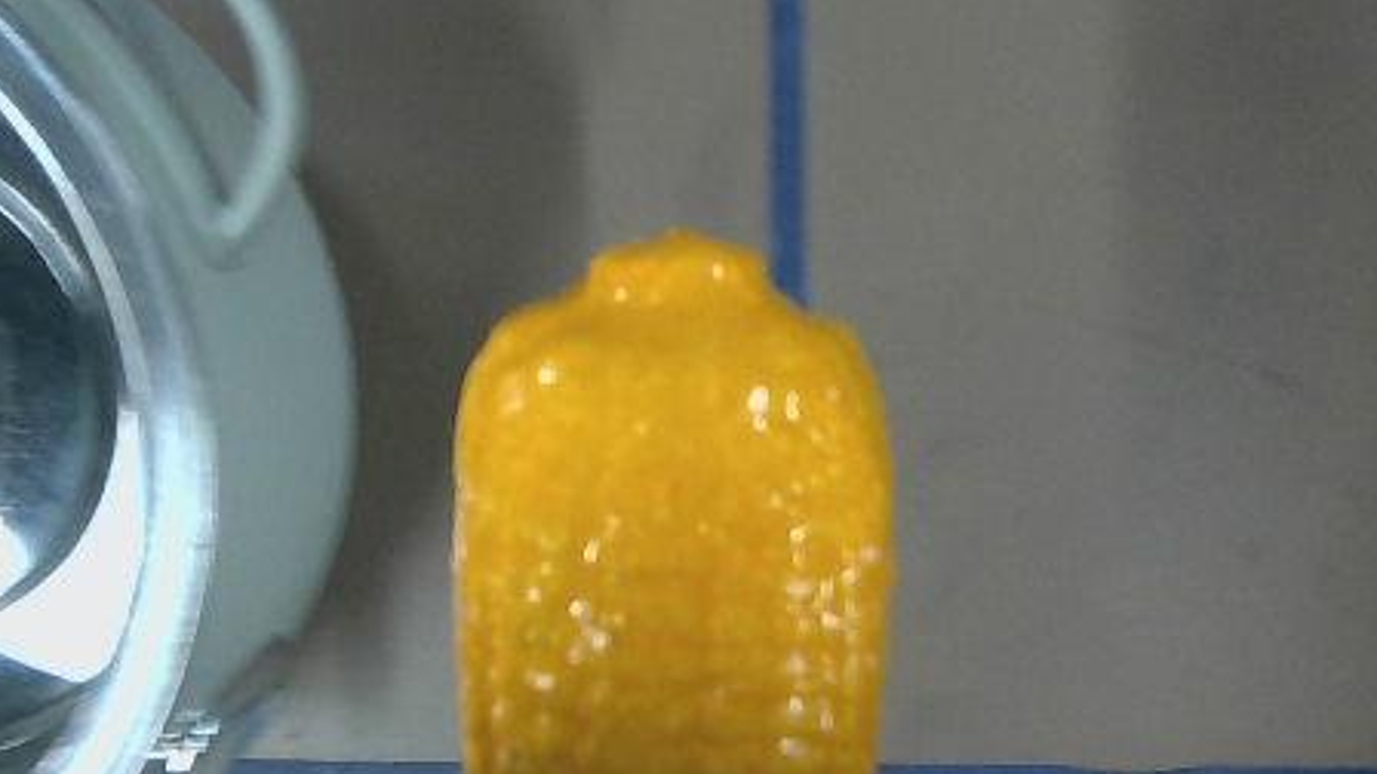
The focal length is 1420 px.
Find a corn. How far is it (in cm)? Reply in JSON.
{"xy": [674, 453], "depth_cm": 13.9}
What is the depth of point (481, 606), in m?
0.14
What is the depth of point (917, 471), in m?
0.39
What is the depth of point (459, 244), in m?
0.39
